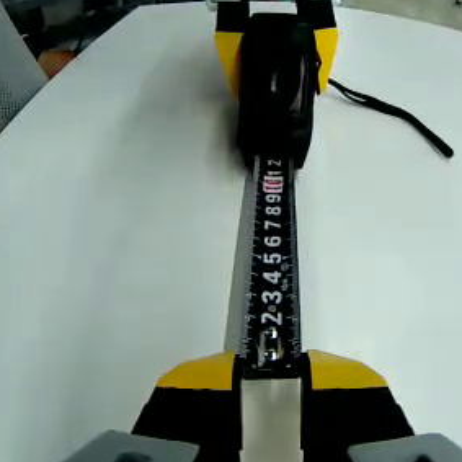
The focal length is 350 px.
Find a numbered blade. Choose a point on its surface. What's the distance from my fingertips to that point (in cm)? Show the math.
Where the fingertips would meet: pixel (285, 352), depth ≈ 12.5 cm
Numbered blade: pixel (273, 350), depth ≈ 12.2 cm
Ahead = object depth − fingertip depth = 12.2 − 12.5 = -0.3 cm
Right of the fingertips ≈ -0.5 cm
Down from the fingertips ≈ -0.3 cm
Straight-line distance = √(ahead² + right² + down²) = √((-0.3)² + (-0.5)² + (-0.3)²) = 0.7 cm
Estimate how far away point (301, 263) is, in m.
0.180
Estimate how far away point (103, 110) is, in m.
0.274
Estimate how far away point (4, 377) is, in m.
0.115
